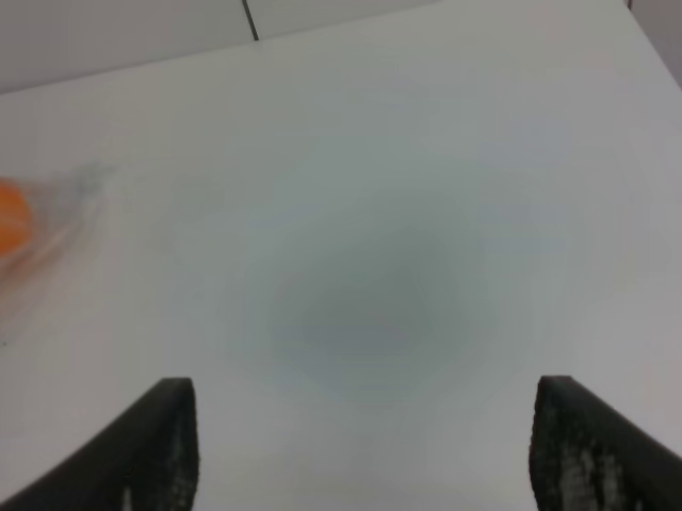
Which is closer: the spot at pixel column 520, row 380, the spot at pixel column 42, row 120?
Answer:
the spot at pixel column 520, row 380
How much farther from the viewer is the spot at pixel column 443, row 105 than the spot at pixel column 325, row 356 (centimetres)?
Answer:
14.1cm
Tell me the distance from the viewpoint to the spot at pixel column 460, row 409. I need it in centimetres.
Answer:
38.8cm
Guess how far the spot at pixel column 605, row 242 is from the lens. I need it in centimetres.
Answer:
44.7cm
Now find how far the spot at pixel column 325, row 356 is from the spot at pixel column 520, row 380. I need it in centimetres.
Answer:
12.5cm
Distance of the spot at pixel column 96, row 361 from the lens (centimetres)?
Answer:
46.3cm
Determine the distance from the spot at pixel column 42, row 120 to the spot at pixel column 96, row 361. I need it in centimetres.
Answer:
32.9cm
